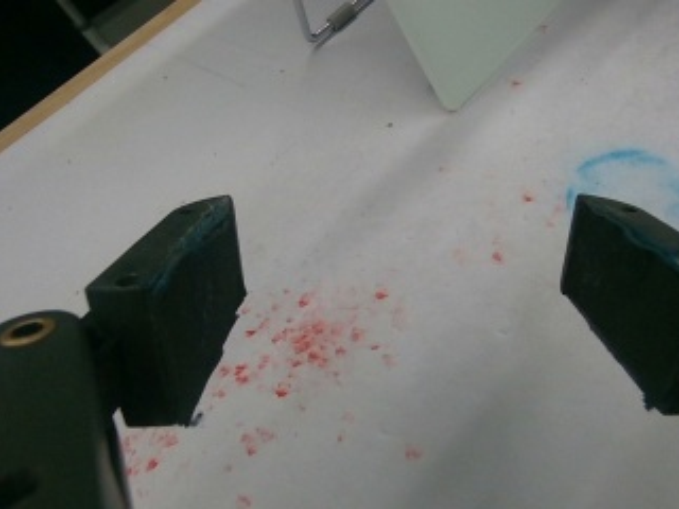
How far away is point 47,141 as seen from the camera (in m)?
0.363

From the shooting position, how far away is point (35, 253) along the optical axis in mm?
282

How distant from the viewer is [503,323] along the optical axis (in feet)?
0.504

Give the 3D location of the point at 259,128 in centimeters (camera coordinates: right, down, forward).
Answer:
(-4.6, -7.4, 27.3)

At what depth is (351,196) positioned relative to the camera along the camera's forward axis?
215 mm

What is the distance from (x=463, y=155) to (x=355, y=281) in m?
0.076

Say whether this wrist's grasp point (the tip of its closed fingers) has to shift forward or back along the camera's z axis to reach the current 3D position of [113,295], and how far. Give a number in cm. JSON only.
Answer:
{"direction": "back", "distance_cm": 3.1}

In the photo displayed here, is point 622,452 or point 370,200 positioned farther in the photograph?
point 370,200

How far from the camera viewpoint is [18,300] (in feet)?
0.860

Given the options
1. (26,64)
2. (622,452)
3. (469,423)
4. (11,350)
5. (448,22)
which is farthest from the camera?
(26,64)

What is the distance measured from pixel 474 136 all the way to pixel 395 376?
116 mm

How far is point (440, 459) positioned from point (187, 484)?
89 millimetres

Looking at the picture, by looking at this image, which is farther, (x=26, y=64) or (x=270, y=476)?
(x=26, y=64)

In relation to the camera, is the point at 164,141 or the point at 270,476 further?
the point at 164,141

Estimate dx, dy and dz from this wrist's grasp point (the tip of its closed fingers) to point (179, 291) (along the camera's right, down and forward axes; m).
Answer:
(-0.042, 0.011, -0.023)

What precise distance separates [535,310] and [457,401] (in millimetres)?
41

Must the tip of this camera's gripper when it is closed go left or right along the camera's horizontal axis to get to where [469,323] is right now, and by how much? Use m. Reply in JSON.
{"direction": "right", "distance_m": 0.032}

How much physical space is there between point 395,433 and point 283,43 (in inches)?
10.79

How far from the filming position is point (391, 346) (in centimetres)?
16.5

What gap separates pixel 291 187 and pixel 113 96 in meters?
0.221

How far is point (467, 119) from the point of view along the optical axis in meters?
0.214

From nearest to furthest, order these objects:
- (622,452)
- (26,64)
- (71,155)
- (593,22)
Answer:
(622,452) < (593,22) < (71,155) < (26,64)

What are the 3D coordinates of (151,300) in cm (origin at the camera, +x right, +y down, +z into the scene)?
(-3.0, 0.7, 7.6)

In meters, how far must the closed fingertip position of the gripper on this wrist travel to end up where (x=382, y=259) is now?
0.082

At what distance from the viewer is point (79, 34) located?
1517 millimetres

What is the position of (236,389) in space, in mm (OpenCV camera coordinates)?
(-39, 52, 180)

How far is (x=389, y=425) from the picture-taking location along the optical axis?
15.0cm
